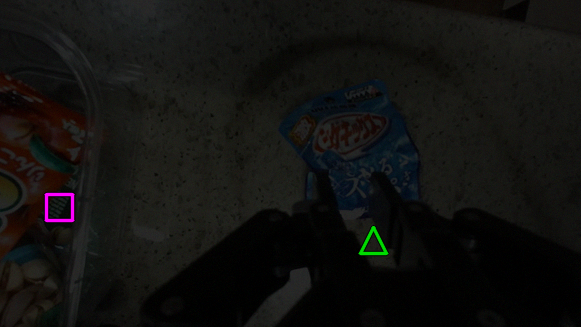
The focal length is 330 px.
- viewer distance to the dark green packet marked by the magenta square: 0.187 m
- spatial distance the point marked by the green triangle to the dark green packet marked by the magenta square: 0.205 m
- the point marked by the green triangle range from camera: 0.252 m
